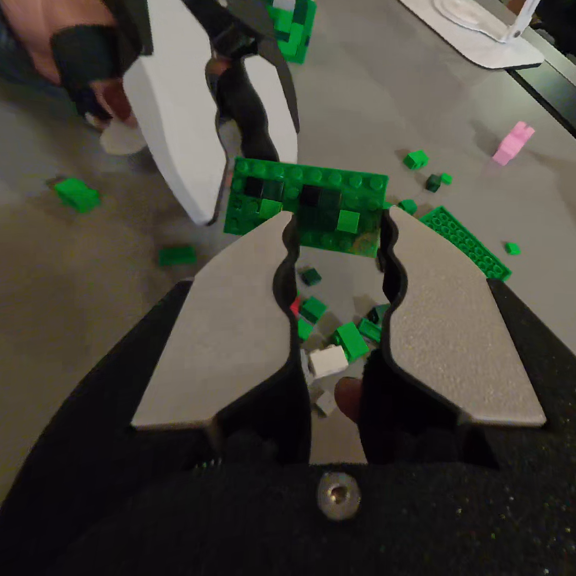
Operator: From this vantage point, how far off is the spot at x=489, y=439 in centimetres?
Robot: 5.9 centimeters
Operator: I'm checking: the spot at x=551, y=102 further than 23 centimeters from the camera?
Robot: yep
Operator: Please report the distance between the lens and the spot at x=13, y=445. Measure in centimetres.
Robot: 15.0 centimeters
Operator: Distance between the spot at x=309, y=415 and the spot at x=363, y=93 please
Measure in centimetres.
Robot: 26.5 centimeters
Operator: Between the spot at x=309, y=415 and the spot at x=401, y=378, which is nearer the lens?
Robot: the spot at x=401, y=378
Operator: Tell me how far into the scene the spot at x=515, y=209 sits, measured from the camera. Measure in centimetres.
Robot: 25.9 centimeters
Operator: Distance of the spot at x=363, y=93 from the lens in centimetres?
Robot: 29.6 centimeters
